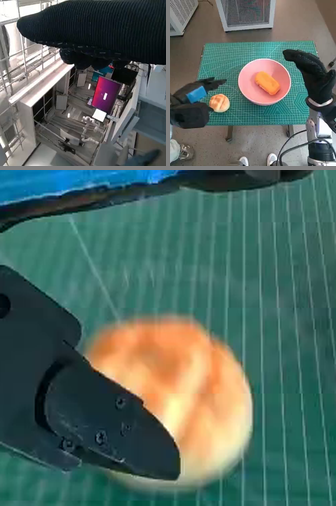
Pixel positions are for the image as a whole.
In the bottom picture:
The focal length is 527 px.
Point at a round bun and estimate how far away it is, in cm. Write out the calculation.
Position in the image: (178, 396)
Endpoints: (158, 317), (190, 487)
Size in pixels = sqrt((190 - 158)^2 + (487 - 317)^2) = 173 px
Physical size: about 7.0 cm
Depth = focal length * physical size / size in pixels = 527 * 7.0 / 173 = 21.3 cm
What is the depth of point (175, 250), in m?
0.318
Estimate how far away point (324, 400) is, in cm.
25.8
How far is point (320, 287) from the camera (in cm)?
30.6
